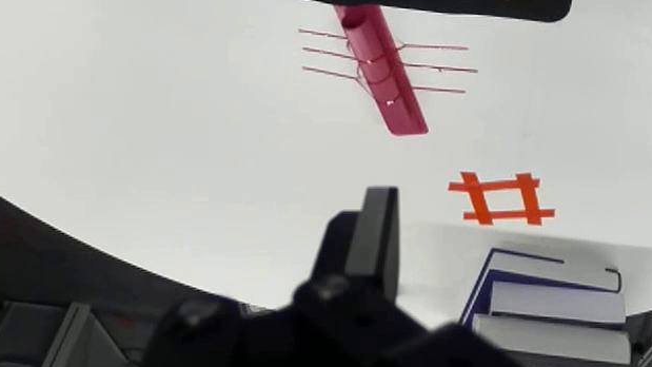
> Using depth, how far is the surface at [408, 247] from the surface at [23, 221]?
approximately 260.7 centimeters
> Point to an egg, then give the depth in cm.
I don't see the egg anywhere in the frame.
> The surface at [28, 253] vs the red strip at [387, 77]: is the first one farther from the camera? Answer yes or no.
yes
